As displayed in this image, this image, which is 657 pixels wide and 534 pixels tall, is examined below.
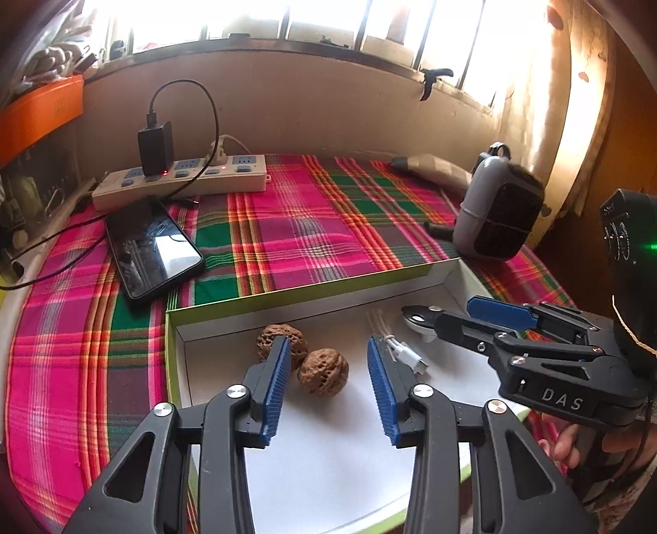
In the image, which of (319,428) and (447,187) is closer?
(319,428)

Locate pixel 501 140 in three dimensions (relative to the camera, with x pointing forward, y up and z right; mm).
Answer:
(399, 304, 378)

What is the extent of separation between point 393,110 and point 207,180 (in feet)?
1.282

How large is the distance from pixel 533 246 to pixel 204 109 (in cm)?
109.4

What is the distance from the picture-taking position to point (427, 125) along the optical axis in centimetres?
46.5

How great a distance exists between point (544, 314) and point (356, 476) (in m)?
0.167

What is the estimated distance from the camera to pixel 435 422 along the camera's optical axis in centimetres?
6.1

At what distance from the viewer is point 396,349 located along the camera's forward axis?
166 millimetres

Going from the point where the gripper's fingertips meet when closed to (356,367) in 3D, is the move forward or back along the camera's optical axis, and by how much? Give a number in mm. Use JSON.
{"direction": "forward", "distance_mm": 33}

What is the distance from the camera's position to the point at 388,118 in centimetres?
43.5

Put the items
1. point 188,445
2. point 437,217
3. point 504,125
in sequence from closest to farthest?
point 188,445 < point 437,217 < point 504,125

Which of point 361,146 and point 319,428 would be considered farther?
point 361,146

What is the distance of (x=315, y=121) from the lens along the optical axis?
40.2 centimetres

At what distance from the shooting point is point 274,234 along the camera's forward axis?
0.245 metres

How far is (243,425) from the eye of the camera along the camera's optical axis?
6.7 cm

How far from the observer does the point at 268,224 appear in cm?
25.4

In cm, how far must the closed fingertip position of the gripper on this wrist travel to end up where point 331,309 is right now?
5.7

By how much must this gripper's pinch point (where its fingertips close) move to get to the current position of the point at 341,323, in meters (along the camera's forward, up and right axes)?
(0.054, 0.002, 0.009)

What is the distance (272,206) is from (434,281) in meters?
0.197

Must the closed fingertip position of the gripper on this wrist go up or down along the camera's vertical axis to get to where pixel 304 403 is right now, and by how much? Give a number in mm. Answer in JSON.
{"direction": "down", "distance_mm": 41}

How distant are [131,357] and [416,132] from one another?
0.609m

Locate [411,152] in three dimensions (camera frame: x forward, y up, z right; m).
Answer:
(0.504, 0.288, 0.188)

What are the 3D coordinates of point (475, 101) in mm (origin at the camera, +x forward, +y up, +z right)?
(447, 453, 375)

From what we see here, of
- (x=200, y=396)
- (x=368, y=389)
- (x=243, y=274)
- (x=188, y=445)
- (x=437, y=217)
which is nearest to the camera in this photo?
(x=188, y=445)

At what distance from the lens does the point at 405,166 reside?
1.411 feet

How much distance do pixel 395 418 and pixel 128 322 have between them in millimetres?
191

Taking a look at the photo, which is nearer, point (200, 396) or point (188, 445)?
point (188, 445)
